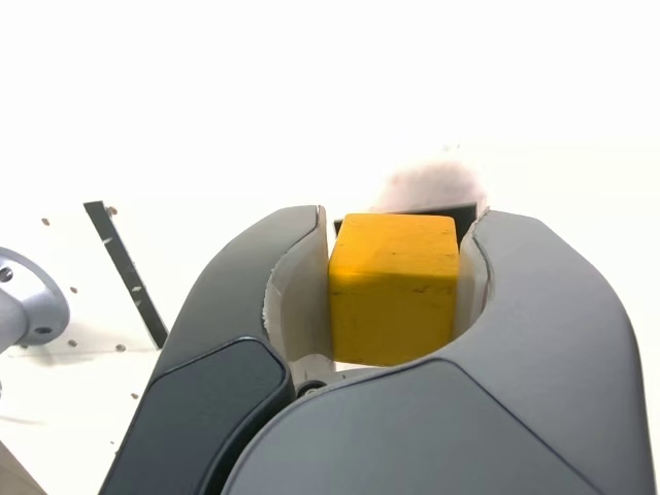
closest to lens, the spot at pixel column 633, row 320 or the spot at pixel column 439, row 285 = the spot at pixel column 439, row 285
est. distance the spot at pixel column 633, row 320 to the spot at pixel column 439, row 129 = 20.4 cm
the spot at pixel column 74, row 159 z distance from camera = 29.1 cm
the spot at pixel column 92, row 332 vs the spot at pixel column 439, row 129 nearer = the spot at pixel column 439, row 129
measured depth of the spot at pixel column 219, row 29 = 23.7 cm
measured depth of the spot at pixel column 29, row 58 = 26.1 cm
